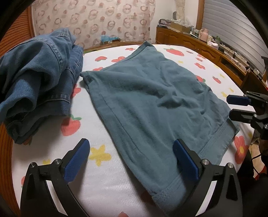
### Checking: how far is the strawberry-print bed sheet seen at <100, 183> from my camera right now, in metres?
About 0.082 m

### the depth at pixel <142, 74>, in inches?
About 7.1 in

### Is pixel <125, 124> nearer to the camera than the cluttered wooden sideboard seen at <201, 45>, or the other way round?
Pixel <125, 124>

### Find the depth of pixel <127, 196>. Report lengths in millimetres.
About 76 mm

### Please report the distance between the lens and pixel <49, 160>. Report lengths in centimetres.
About 8.9 cm

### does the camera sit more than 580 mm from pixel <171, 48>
No

